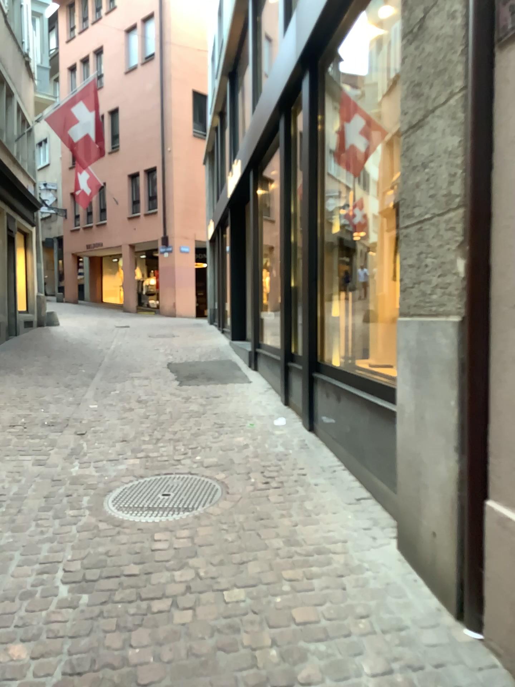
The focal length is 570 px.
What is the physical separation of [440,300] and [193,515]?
1804mm

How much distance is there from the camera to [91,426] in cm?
491

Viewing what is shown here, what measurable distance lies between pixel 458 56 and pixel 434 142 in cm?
31

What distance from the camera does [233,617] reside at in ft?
7.19

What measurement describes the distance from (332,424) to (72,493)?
1851 mm

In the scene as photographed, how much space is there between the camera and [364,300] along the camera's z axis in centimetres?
497

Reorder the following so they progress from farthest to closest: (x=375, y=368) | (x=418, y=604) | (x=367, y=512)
(x=375, y=368)
(x=367, y=512)
(x=418, y=604)

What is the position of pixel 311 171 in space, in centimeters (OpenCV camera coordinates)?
(46, -139, 480)

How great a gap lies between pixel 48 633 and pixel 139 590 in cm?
40

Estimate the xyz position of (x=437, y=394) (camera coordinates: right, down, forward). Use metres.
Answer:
(0.72, 0.23, 2.26)

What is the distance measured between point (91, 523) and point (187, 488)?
2.20ft

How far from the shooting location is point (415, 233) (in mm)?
2408

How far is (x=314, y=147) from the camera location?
4758mm

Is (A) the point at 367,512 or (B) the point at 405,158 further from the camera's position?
(A) the point at 367,512

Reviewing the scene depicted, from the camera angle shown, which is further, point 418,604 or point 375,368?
point 375,368

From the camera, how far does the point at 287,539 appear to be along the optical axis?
281 cm

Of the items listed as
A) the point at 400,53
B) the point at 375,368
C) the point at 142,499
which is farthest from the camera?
the point at 375,368

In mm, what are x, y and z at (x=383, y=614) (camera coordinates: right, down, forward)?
(489, 1071, 2178)

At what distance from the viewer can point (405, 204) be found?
8.07 feet

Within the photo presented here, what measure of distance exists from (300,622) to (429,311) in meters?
1.31

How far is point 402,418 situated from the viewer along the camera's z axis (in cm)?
259

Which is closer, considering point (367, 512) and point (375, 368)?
point (367, 512)

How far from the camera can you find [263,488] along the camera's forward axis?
3.51 metres
